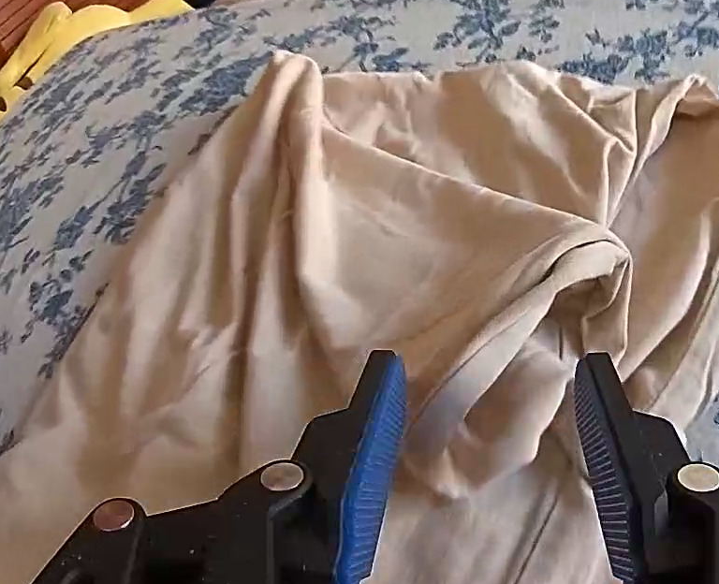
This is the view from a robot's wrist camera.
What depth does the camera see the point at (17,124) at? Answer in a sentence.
Along the camera's viewing axis, the point at (17,124) is 49.0cm out.
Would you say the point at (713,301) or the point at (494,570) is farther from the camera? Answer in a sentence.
Between the point at (713,301) and the point at (494,570), the one lying at greater depth is the point at (713,301).
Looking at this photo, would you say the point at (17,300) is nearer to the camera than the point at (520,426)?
No
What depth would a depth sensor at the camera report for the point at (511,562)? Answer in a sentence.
From the look of it, the point at (511,562) is 12.3cm from the camera.
